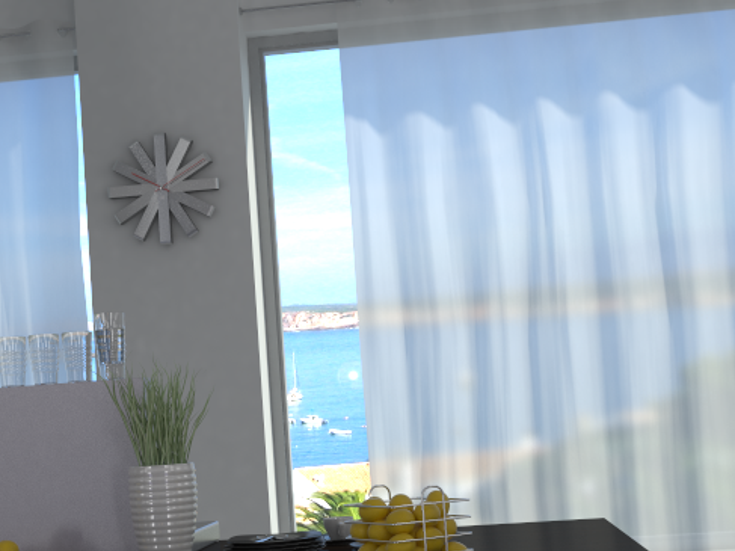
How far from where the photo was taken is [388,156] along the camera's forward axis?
603 centimetres

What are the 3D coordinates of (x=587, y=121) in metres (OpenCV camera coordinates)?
(0.97, -0.67, 5.99)

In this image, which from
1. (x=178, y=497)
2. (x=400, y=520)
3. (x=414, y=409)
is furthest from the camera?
(x=414, y=409)

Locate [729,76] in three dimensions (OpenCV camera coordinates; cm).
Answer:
(158, -87, 600)

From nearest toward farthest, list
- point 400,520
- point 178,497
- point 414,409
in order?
point 400,520, point 178,497, point 414,409

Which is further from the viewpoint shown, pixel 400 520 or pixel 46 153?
pixel 46 153

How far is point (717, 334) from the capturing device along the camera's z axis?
230 inches

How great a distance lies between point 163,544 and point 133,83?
362cm

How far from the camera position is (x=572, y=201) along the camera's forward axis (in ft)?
19.6

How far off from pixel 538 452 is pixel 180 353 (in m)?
1.64

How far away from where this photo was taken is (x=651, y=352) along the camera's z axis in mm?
5875

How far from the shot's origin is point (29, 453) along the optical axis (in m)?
3.05

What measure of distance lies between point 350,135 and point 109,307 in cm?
134

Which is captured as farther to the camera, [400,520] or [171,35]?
[171,35]

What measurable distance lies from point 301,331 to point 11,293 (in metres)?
1.35

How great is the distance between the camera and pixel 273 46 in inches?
249

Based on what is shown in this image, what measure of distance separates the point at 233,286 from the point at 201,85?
923mm

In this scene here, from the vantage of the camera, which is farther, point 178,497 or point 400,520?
point 178,497

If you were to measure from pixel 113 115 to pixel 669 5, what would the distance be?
2.53 meters

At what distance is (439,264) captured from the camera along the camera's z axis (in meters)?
6.00

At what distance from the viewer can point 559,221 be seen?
5998 mm

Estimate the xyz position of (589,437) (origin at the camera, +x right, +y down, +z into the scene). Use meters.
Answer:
(0.96, 0.71, 5.85)

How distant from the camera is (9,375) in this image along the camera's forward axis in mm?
3097
